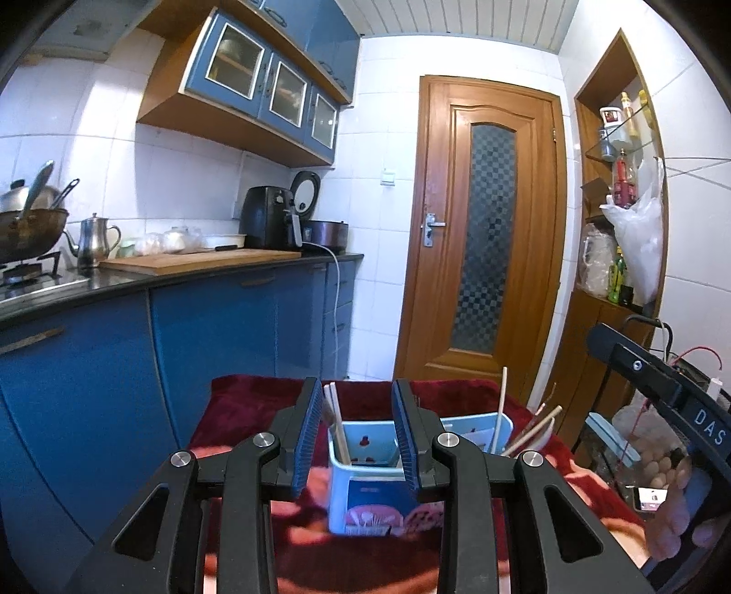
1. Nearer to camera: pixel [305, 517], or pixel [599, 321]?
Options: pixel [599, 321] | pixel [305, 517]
pixel [305, 517]
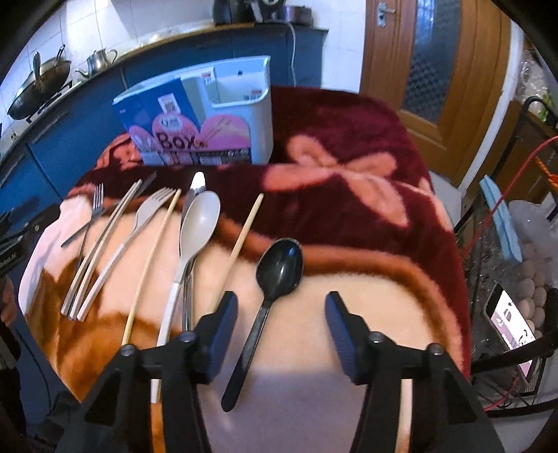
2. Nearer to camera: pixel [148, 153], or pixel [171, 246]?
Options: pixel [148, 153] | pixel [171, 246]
pixel [171, 246]
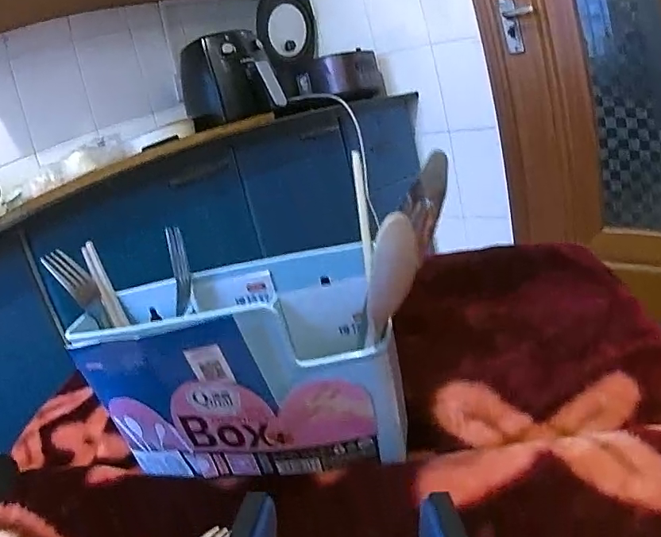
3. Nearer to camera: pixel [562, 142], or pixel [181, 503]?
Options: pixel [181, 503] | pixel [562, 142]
pixel [181, 503]
